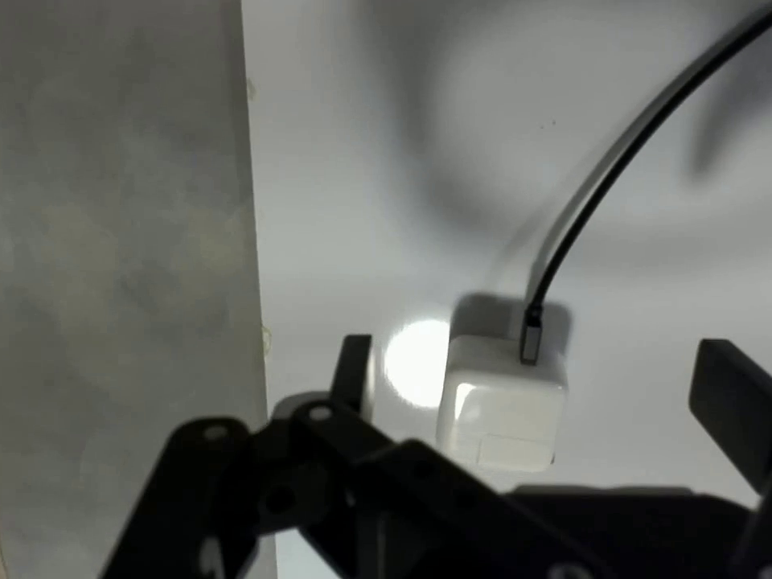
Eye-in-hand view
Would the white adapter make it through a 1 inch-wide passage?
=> No.
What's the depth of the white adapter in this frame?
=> 8.2 inches.
